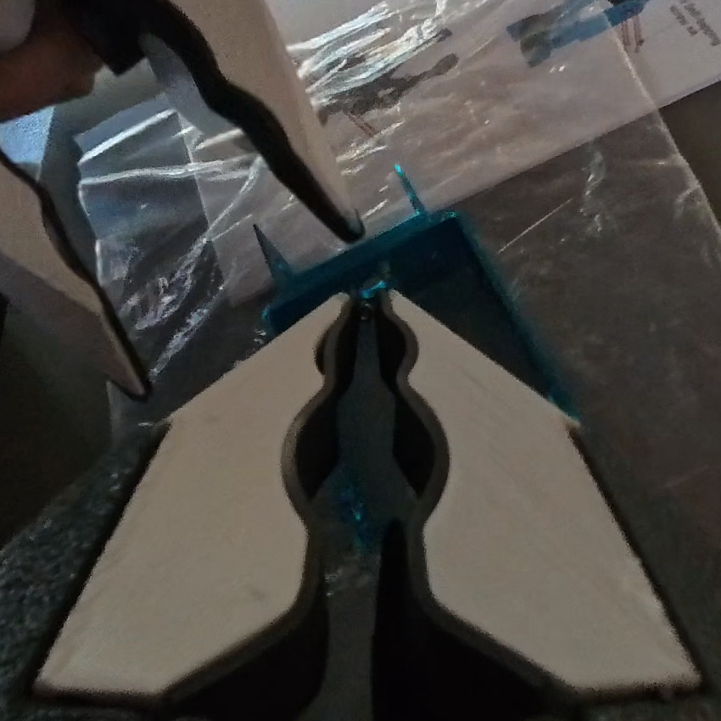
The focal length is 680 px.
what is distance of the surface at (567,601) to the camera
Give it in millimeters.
The depth of the surface at (567,601) is 71 mm.
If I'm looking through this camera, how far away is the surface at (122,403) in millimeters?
The distance between the camera and the surface at (122,403) comes out to 209 mm.
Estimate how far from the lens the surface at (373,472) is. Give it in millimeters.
Relative to the camera, the surface at (373,472) sits at a depth of 177 mm.
